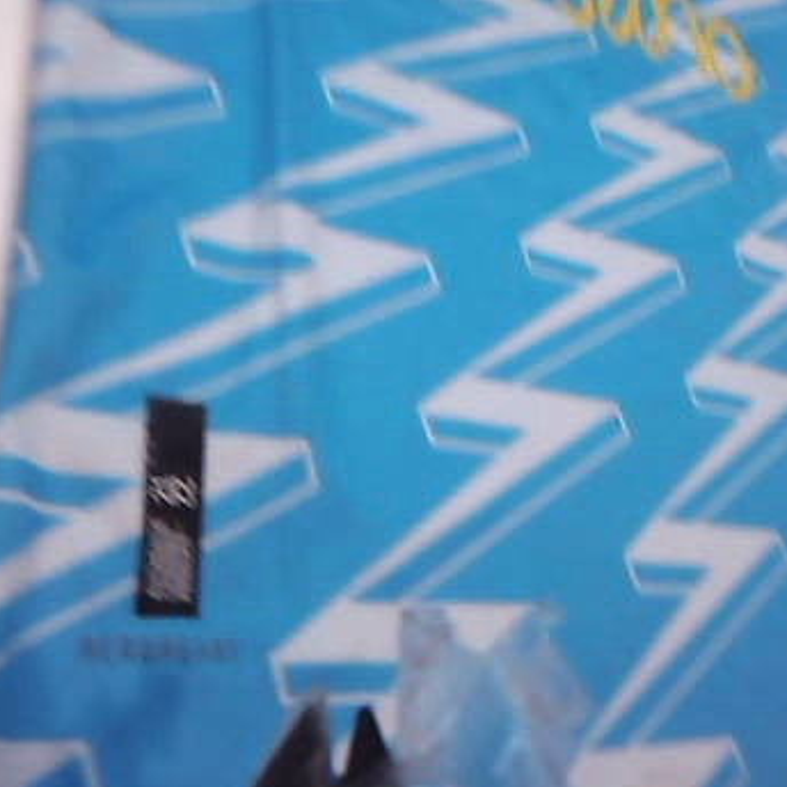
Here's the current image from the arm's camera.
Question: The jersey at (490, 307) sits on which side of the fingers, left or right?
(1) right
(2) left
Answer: 1

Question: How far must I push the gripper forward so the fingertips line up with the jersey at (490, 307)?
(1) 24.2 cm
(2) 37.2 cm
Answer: 1

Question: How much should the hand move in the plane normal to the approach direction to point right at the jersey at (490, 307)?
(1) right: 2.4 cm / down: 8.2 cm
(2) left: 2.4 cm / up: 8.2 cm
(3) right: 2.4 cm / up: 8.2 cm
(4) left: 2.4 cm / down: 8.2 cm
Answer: 1

